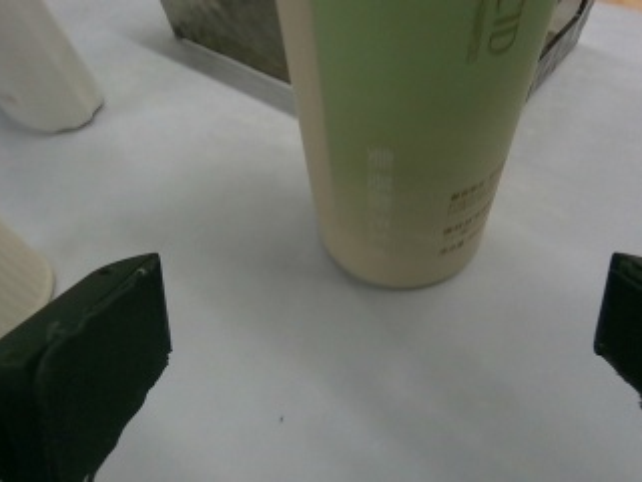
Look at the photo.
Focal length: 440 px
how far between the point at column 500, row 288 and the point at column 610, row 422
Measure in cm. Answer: Estimated: 6.2 centimetres.
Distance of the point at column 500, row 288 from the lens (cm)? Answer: Approximately 18.5 centimetres.
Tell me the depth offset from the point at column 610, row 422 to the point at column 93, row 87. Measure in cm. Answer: About 13.4 centimetres further away.
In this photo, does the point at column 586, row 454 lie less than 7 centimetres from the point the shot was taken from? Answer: no
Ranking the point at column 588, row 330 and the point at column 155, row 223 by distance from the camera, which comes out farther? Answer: I'd go with the point at column 155, row 223.
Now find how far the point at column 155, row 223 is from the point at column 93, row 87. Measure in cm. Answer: Just about 12.1 centimetres.
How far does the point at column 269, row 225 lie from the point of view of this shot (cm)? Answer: Approximately 22.0 centimetres.
